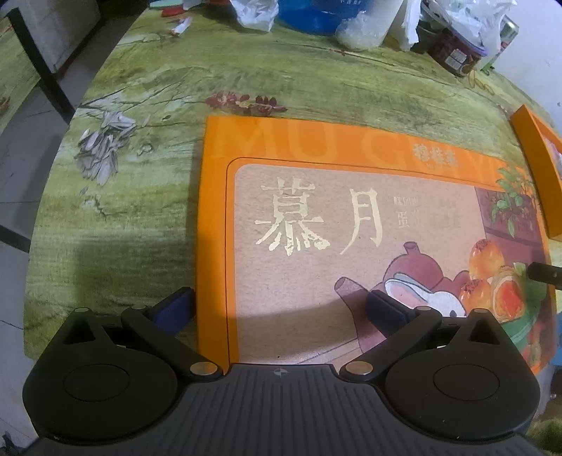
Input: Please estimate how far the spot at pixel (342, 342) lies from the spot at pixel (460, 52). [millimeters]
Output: 464 mm
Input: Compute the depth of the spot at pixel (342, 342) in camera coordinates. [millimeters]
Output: 138 mm
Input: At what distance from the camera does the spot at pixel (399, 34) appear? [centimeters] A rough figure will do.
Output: 29 cm
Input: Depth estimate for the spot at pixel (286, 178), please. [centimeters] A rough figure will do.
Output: 16 cm
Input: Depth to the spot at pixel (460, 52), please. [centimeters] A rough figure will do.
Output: 28 cm
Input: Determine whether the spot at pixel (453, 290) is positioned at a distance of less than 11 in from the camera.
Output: Yes
